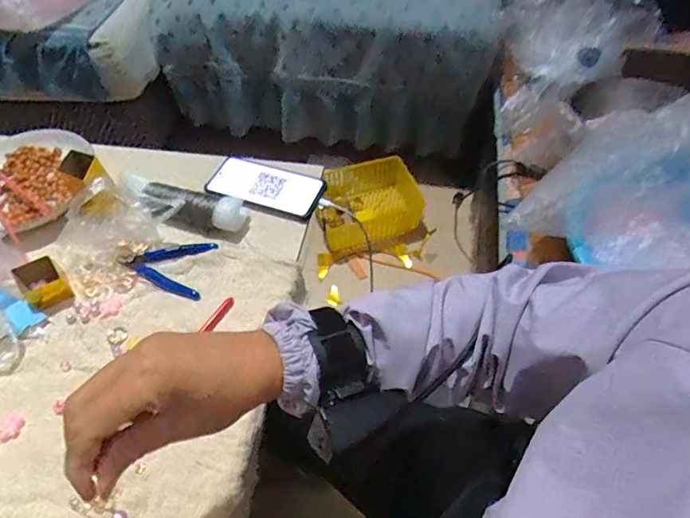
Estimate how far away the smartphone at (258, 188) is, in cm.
65.3
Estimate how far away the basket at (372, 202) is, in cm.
126.3
